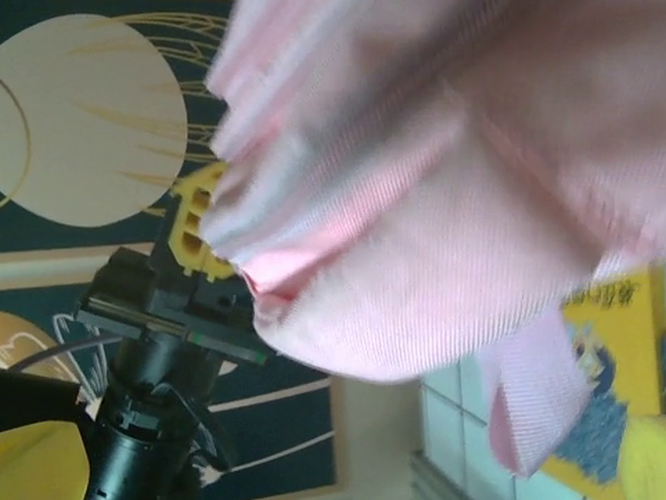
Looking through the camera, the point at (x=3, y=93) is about 0.641m away.
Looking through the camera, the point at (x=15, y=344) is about 0.649m away.
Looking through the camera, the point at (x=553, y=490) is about 0.459m away.
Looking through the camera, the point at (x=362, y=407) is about 0.758m away.
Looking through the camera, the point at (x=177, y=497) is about 0.329m away.
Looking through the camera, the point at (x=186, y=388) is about 0.289m away.
